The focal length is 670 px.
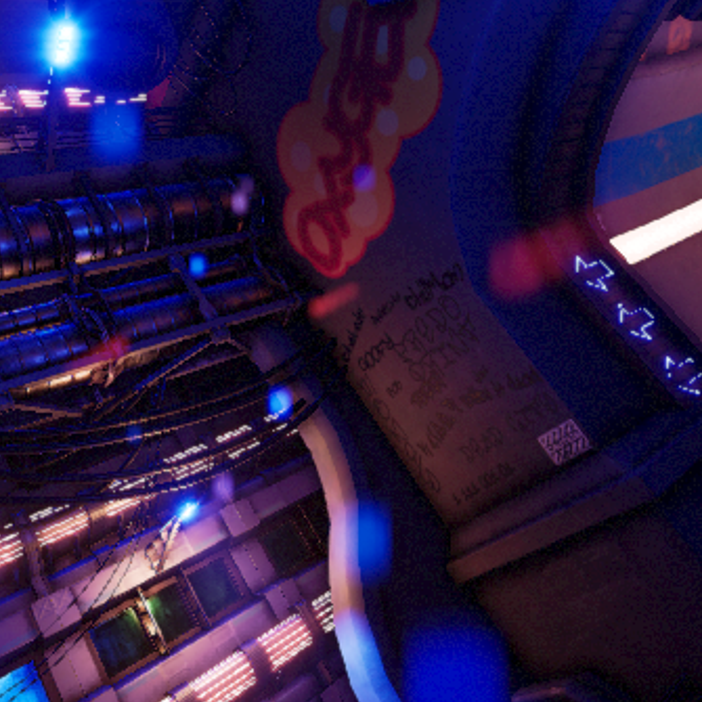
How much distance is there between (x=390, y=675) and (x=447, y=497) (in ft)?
13.8

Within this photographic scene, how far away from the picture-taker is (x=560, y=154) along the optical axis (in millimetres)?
16069

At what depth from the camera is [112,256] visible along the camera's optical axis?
14312 mm

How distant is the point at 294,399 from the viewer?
1631 cm

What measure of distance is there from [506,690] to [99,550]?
30.4 ft

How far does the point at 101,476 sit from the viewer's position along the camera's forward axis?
12.5 m

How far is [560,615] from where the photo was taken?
47.2 feet

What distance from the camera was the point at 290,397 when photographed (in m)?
16.4

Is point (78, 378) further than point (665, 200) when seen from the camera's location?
No

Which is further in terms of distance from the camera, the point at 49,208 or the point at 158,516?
the point at 158,516

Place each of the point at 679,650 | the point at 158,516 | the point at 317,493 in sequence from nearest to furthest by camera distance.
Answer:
the point at 679,650, the point at 158,516, the point at 317,493

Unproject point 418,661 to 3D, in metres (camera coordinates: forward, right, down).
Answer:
(14.18, 1.21, 6.20)

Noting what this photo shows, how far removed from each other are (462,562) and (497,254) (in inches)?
263

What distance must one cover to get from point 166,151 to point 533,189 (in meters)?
8.53

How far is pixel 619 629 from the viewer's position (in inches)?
535

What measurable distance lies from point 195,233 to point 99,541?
7.78 m

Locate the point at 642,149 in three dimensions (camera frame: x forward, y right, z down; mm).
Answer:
(19520, 7597, -5466)

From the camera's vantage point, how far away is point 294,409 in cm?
1588

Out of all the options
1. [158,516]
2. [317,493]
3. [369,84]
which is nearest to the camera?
[369,84]

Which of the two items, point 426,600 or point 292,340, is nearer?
point 426,600

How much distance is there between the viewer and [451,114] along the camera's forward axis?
43.7ft

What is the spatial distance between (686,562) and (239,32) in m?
14.8

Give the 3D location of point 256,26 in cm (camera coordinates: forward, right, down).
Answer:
(1612, -238, -805)
